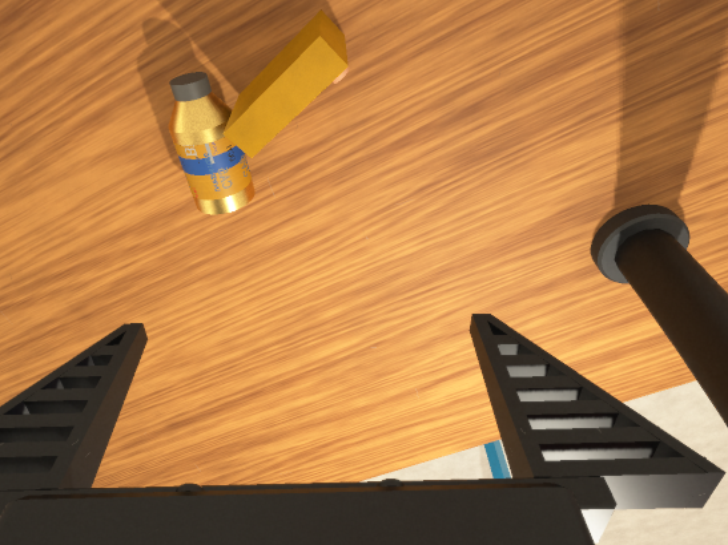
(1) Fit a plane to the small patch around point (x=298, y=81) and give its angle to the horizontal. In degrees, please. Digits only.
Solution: 0
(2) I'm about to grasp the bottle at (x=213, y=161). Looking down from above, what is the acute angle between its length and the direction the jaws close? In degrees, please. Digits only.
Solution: 83
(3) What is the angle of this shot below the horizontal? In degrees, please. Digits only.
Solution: 50
